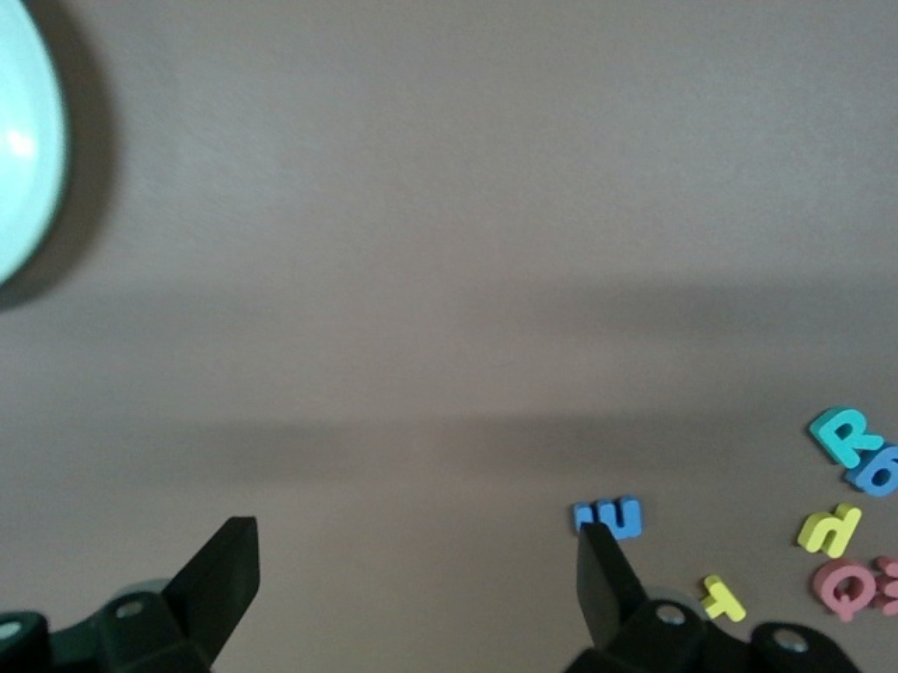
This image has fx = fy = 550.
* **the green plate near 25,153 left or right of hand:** left
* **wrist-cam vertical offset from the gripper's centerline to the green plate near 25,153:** 5.8 inches up
